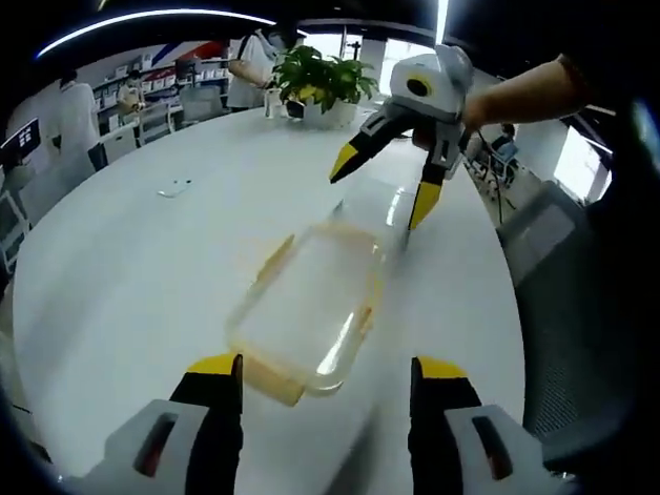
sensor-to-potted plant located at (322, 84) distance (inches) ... 23.6
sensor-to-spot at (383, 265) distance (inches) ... 9.7
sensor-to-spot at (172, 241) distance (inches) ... 9.3
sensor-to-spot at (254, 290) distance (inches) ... 8.0
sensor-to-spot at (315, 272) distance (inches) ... 9.0
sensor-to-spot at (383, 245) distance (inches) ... 10.8
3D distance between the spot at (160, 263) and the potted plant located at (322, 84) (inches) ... 27.9
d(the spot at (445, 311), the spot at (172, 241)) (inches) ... 13.2
